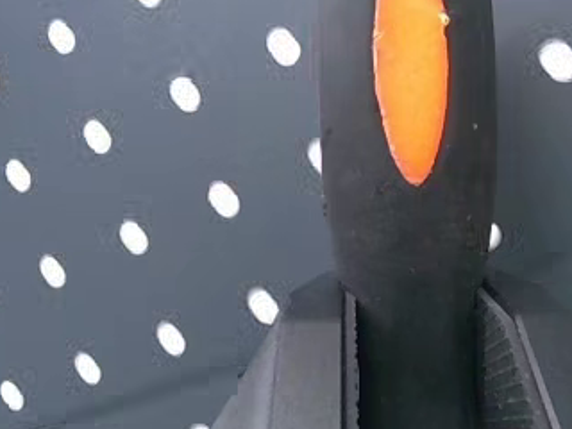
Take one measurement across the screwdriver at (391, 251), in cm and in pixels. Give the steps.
Physical size ≈ 1.8 cm
Edges: (336, 253), (487, 249)
Size in the image = √((487 − 336)² + (253 − 249)²) = 151 px
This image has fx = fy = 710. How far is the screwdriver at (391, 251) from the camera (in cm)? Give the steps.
Depth = focal length × physical size ÷ size in the image = 710 × 1.8 ÷ 151 = 8.5 cm
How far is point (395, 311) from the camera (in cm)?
8.2
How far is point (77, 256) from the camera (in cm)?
15.7
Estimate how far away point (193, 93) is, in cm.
14.7
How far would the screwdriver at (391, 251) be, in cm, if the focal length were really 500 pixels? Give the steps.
Depth = focal length × physical size ÷ size in the image = 500 × 1.8 ÷ 151 = 6.0 cm
